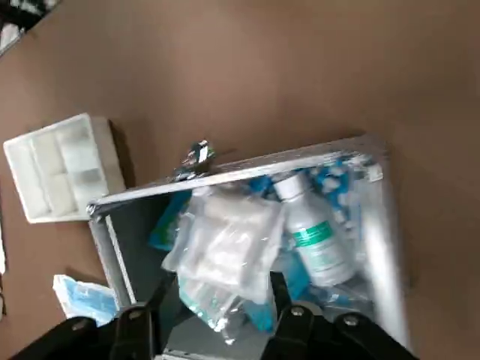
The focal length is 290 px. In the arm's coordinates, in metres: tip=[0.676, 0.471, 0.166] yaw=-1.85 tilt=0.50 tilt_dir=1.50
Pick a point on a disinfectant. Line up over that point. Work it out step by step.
Disinfectant: pixel (316, 240)
Spot straight below the gripper: (291, 219)
Error right in the image ≈ 0.023 m
Error up in the image ≈ -0.013 m
Image right, in the arm's axes = (cos(yaw), sin(yaw)) = (cos(-1.85), sin(-1.85)) = (-0.276, -0.961)
Image up, in the arm's axes = (-sin(yaw), cos(yaw)) = (0.961, -0.276)
Move = error right · image right + error up · image up = 0.023 · (-0.276, -0.961) + (-0.013) · (0.961, -0.276) = (-0.019, -0.019) m
Target = tip + move = (0.676, 0.471) + (-0.019, -0.019) = (0.657, 0.452) m
Distance to move = √((-0.019)² + (-0.019)²) = 0.027 m
Lined up before moving (within 0.02 m)? 0.027 ≥ 0.02, so no
